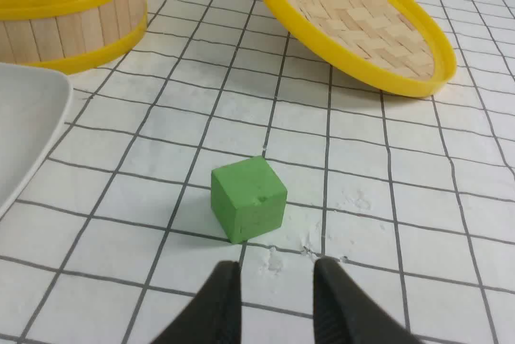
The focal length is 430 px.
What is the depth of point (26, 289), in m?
0.225
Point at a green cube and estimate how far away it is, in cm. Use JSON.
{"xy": [248, 198], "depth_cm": 24.2}
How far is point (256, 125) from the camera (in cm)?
34.5
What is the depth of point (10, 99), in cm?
32.1
